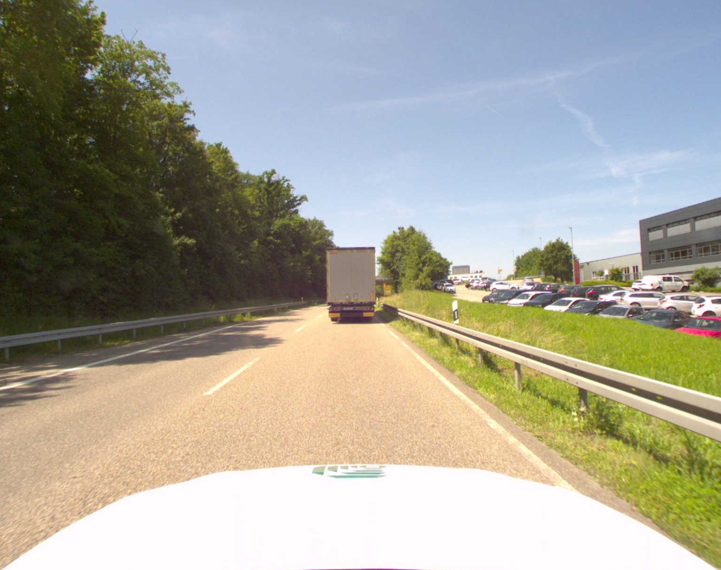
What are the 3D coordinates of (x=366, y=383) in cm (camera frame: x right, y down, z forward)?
(7, 167, 781)

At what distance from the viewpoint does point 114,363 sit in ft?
35.4

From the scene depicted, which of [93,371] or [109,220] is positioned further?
[109,220]

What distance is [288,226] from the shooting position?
6258cm

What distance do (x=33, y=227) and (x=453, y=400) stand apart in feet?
63.3

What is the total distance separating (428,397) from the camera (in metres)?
6.66

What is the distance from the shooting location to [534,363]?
6292mm

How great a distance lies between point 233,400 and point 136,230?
68.1ft

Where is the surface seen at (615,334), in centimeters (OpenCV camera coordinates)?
(762, 150, 1404)

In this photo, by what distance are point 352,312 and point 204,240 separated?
14.1 m

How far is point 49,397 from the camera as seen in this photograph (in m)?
7.04

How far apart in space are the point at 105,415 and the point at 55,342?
13550mm

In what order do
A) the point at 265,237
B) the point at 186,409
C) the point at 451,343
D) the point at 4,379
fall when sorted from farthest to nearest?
the point at 265,237, the point at 451,343, the point at 4,379, the point at 186,409

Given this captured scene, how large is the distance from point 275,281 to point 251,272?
11.0 meters

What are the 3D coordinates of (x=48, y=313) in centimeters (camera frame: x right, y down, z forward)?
(-1379, 122, 1945)

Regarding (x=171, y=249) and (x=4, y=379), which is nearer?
(x=4, y=379)

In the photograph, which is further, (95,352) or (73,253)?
(73,253)

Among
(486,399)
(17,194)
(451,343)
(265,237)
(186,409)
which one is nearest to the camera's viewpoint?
(186,409)

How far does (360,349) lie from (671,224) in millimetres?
69381

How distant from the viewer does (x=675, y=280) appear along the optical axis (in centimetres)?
5289

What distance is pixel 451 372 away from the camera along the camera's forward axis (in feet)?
28.6

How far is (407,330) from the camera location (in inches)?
726

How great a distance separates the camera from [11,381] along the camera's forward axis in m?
8.59
